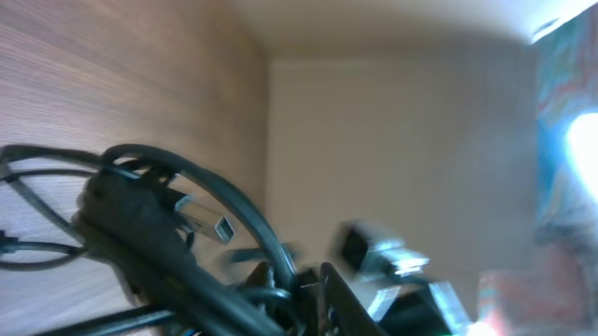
Q1. Give the depth of pixel (491, 265) relative to the camera.
A1. 34.7 inches

Q2. Does pixel (506, 29) fall at a range of less than 10 inches from the camera? Write 1 for yes and 0 for no.
A2. 0

Q3. What depth would a depth sensor at the camera report for pixel (239, 156)?
A3. 27.5 inches

Q4. Give the depth of pixel (113, 59) relative to the camera.
A4. 12.6 inches

Q5. Can you tell me whether pixel (200, 81) or pixel (533, 155) is closer to the camera?
A5. pixel (200, 81)

Q6. Measure how far pixel (113, 59) and pixel (533, 155) are from each other.
A6. 40.3 inches

Q7. I'm wondering how far pixel (510, 228) is from pixel (491, 265).
A7. 4.8 inches

Q8. Could you estimate how far pixel (510, 228) is from the camera?
A8. 34.3 inches

